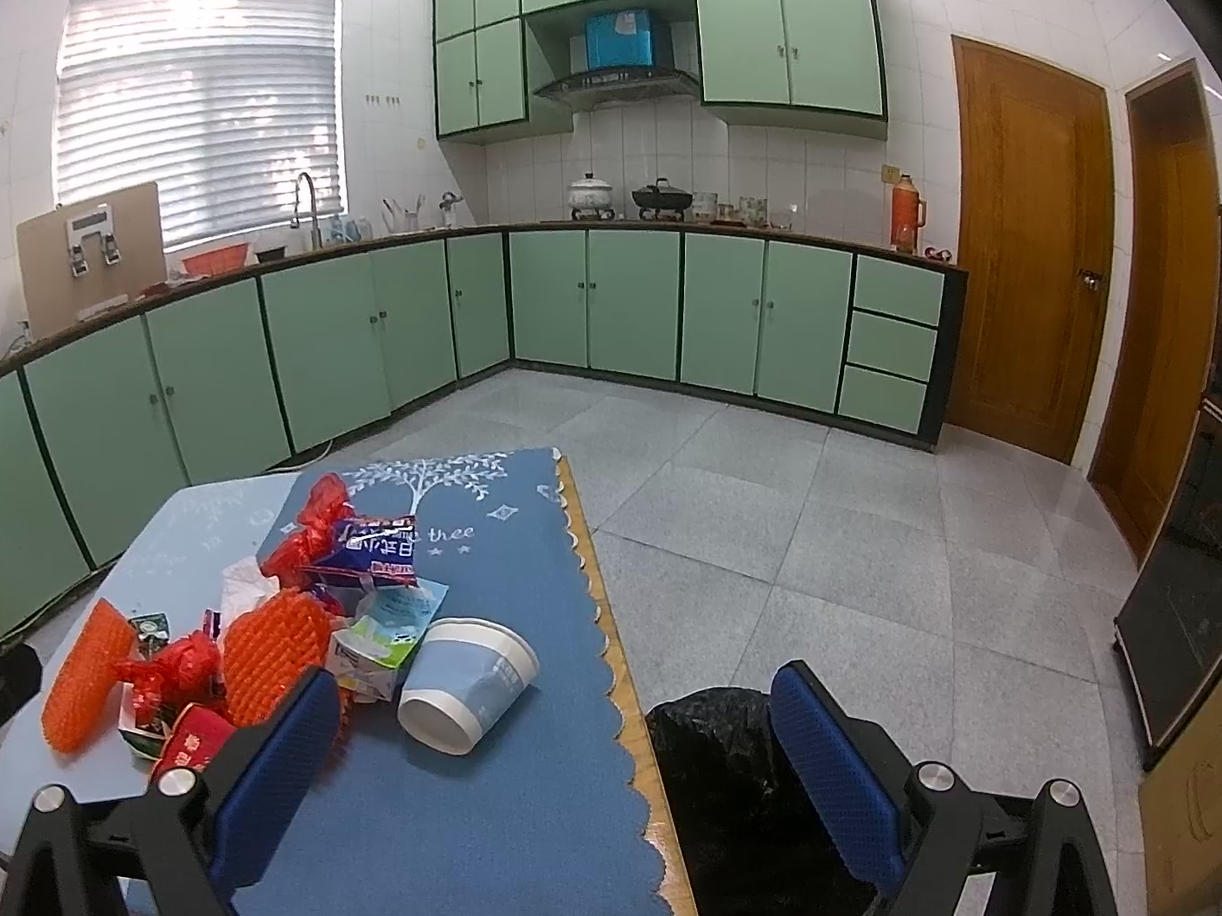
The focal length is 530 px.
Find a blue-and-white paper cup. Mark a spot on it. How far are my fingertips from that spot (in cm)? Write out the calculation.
Where the fingertips would meet: pixel (562, 661), depth ≈ 12.9 cm
Blue-and-white paper cup: pixel (466, 683), depth ≈ 29.5 cm
Ahead = object depth - fingertip depth = 29.5 - 12.9 = 16.6 cm
Right of the fingertips ≈ -5.4 cm
Down from the fingertips ≈ 6.1 cm
Total distance = sqrt(ahead^2 + right^2 + down^2) = sqrt(16.6^2 + (-5.4)^2 + 6.1^2) = 18.5 cm
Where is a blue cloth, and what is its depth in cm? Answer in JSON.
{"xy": [505, 843], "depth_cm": 24.9}
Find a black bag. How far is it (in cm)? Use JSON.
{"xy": [747, 835], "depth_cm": 54.5}
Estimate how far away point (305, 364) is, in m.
1.734
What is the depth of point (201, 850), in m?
0.053
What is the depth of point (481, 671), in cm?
30.2
